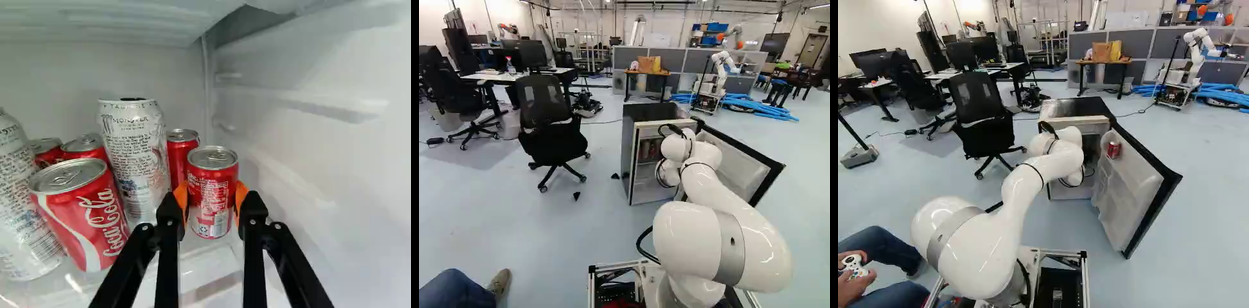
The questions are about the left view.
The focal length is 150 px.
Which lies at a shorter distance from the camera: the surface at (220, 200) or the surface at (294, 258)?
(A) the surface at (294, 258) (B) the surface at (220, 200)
(A)
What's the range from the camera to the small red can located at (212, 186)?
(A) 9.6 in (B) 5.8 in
(B)
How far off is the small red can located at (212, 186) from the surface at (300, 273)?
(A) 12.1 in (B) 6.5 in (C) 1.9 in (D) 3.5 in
(D)
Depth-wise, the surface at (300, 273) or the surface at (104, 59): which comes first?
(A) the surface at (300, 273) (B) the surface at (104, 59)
(A)
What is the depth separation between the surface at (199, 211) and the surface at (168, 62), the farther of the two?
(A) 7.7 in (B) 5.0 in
(B)
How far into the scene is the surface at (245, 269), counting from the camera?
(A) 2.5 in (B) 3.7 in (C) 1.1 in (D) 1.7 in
(B)
